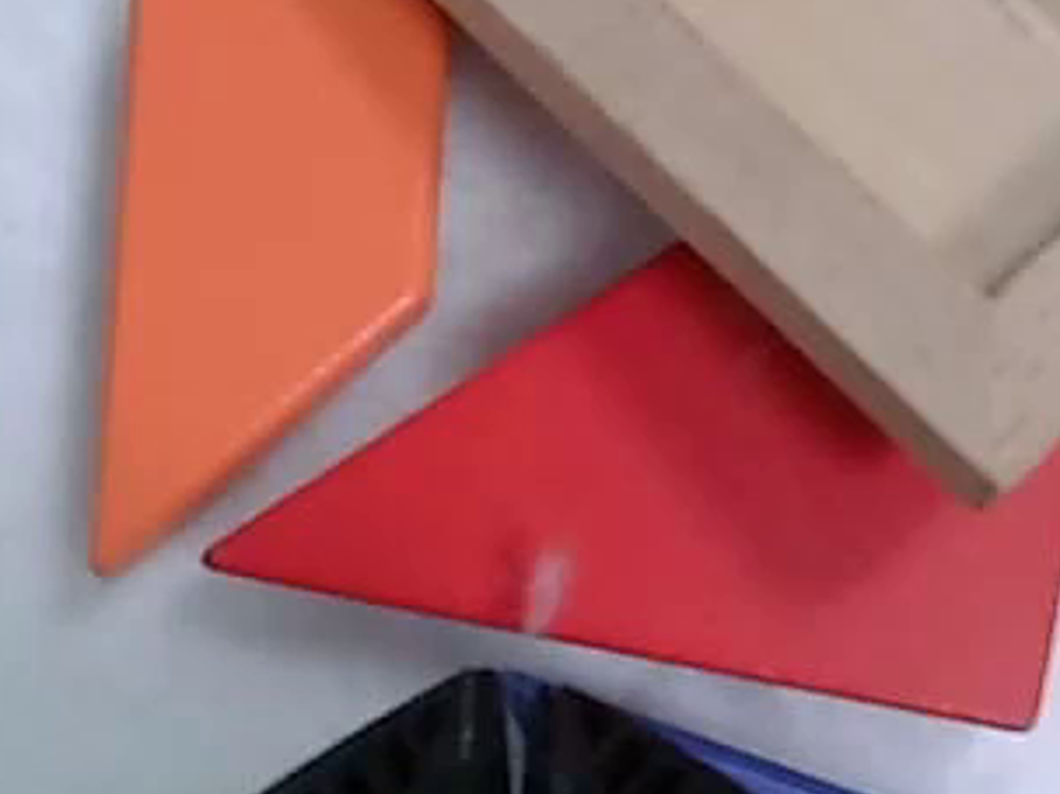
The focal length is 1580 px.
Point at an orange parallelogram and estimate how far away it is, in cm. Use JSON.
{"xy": [274, 197], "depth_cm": 13.7}
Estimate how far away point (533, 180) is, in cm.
15.1
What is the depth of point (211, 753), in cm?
14.1
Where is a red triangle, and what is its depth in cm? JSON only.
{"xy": [729, 512], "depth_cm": 13.7}
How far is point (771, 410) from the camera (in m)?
0.138
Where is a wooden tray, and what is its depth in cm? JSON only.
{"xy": [666, 64], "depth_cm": 12.9}
